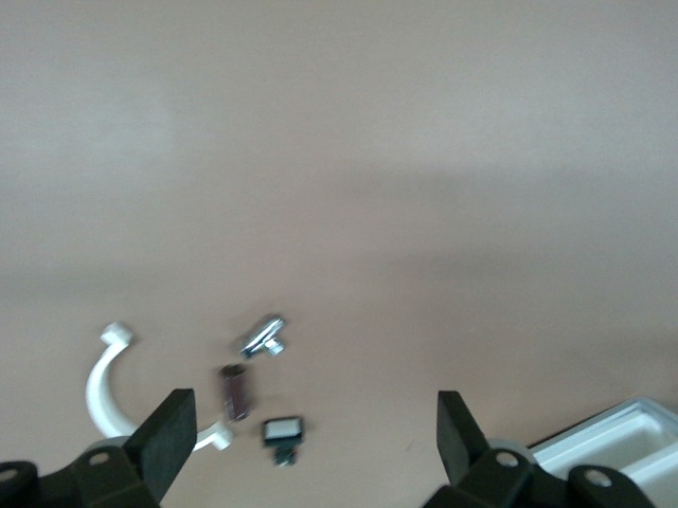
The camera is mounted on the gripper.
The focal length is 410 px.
* **spatial distance pixel column 198, row 168 to the cabinet @ column 625, row 442 (cm):** 69.6
* **pixel column 186, row 126 observed depth (cm):** 42.6
* **depth reading for pixel column 60, row 192 (cm):** 42.3
* **straight-line distance pixel column 555, row 249 to pixel column 442, row 209 (cm):** 16.6
* **estimated depth of the cabinet @ column 625, row 442 (cm):** 59.7
* **pixel column 198, row 168 distance from viewpoint (cm):** 43.7
* **pixel column 483, row 235 depth from viewpoint (cm):** 50.5
